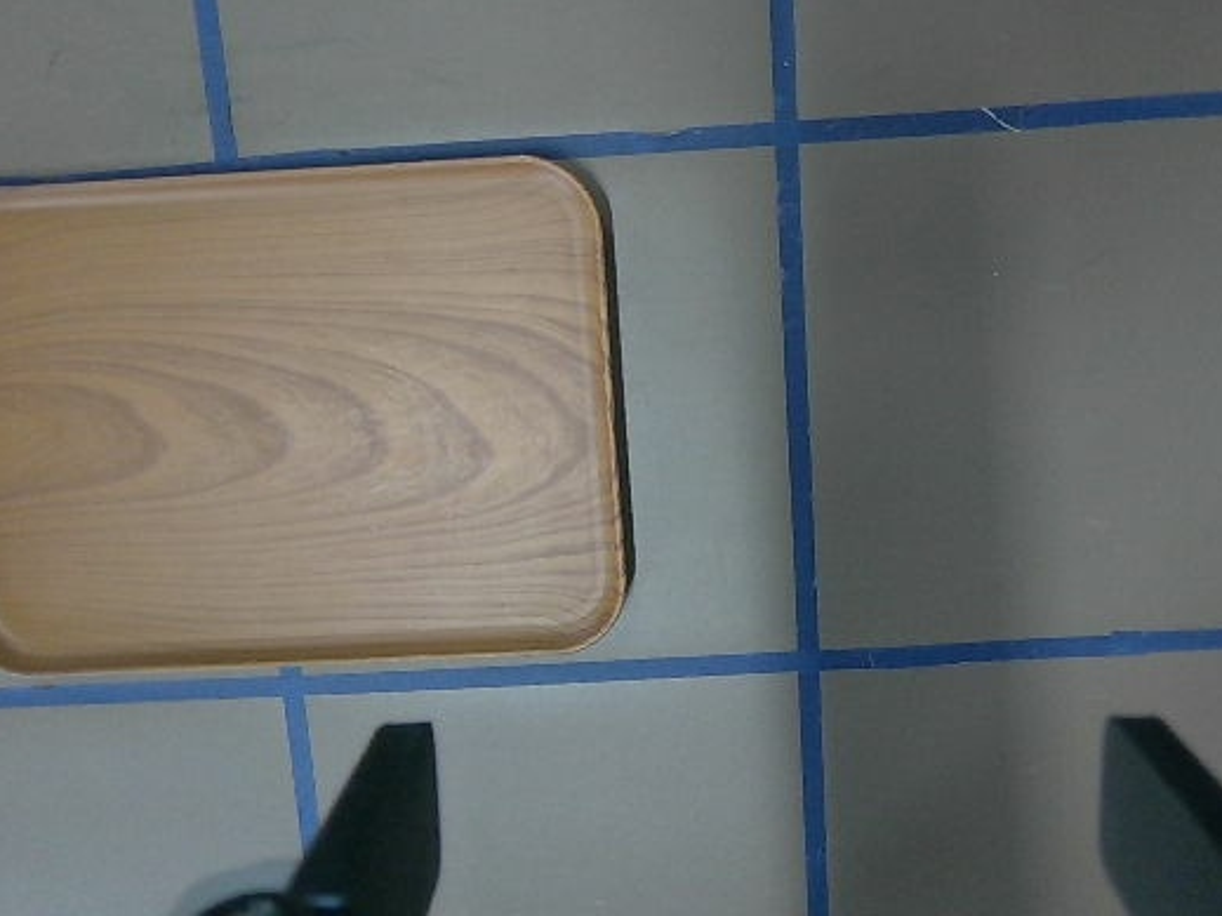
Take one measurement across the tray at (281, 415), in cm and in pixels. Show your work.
Real size ≈ 22.4 cm
Edges: (256, 175), (283, 659)
Size in the image = √((283 − 256)² + (659 − 175)²) = 485 px
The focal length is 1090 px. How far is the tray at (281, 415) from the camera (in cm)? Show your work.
Depth = focal length × real size ÷ size in the image = 1090 × 22.4 ÷ 485 = 50.3 cm
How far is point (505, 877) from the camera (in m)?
0.529
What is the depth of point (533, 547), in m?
0.500
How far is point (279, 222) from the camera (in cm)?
47.9
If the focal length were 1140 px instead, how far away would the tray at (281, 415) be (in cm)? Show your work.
Depth = focal length × real size ÷ size in the image = 1140 × 22.4 ÷ 485 = 52.7 cm
